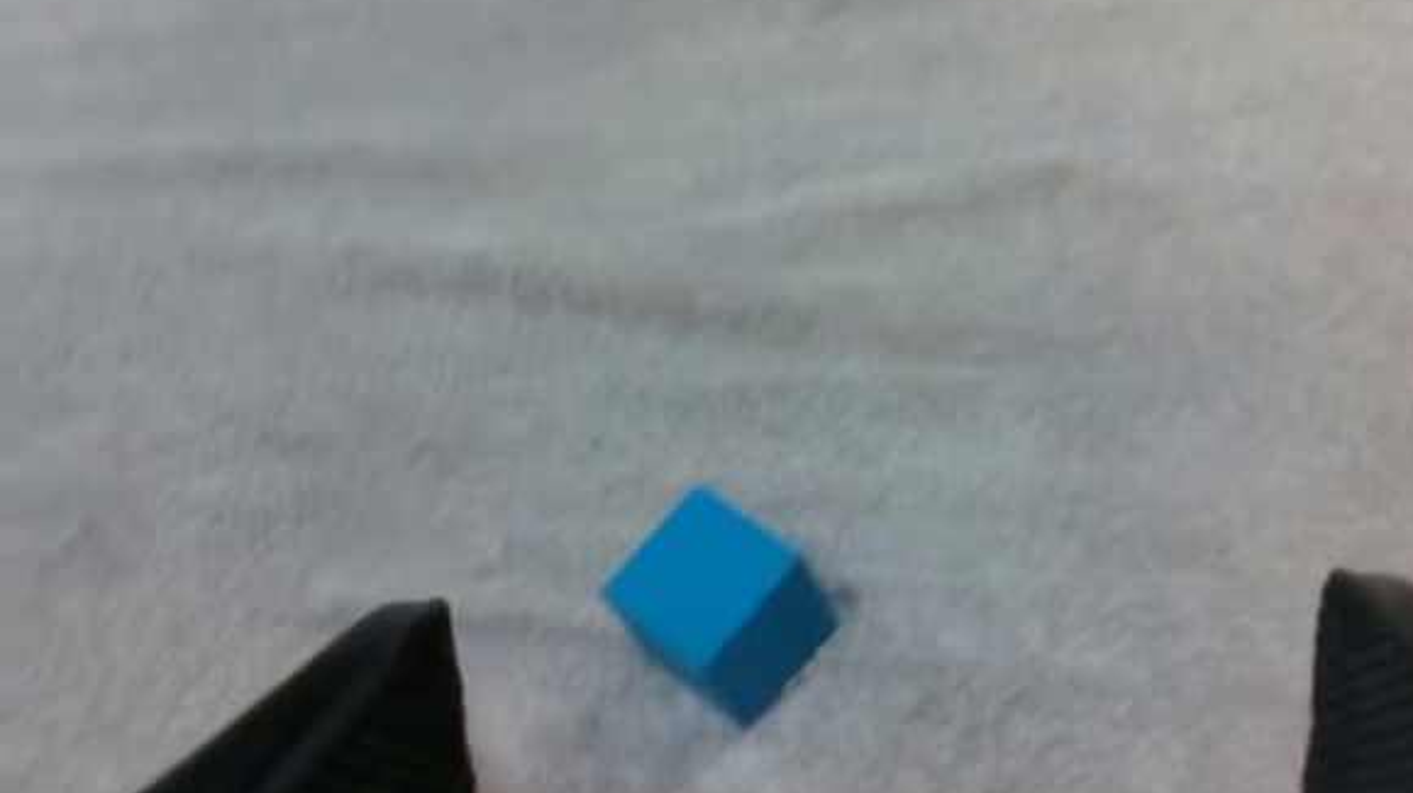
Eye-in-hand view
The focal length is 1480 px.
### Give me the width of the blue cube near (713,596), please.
5.1 centimeters

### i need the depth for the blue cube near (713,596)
36.1 centimeters

